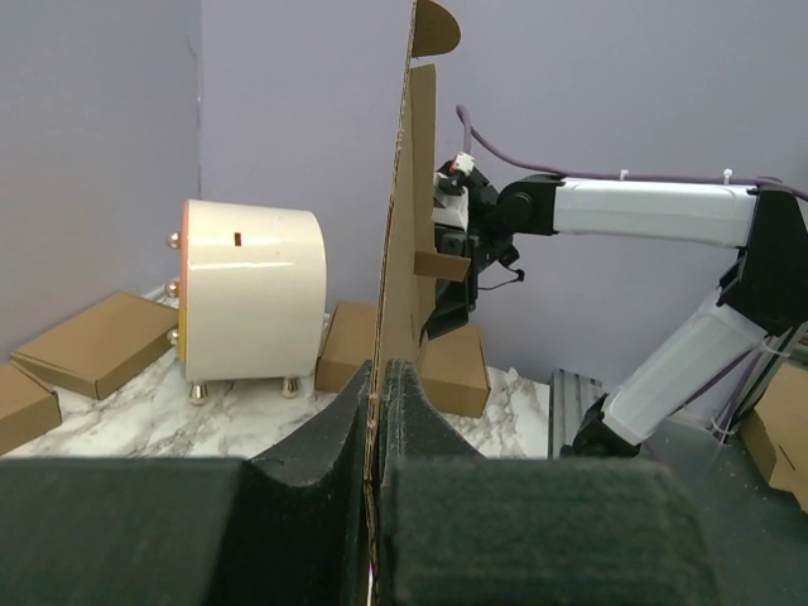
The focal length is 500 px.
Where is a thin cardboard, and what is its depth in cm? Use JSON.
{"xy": [775, 428], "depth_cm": 80.3}
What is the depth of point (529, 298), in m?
0.89
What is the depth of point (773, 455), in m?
0.76
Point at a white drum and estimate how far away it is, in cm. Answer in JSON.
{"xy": [250, 289], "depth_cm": 59.0}
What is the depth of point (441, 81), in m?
0.77
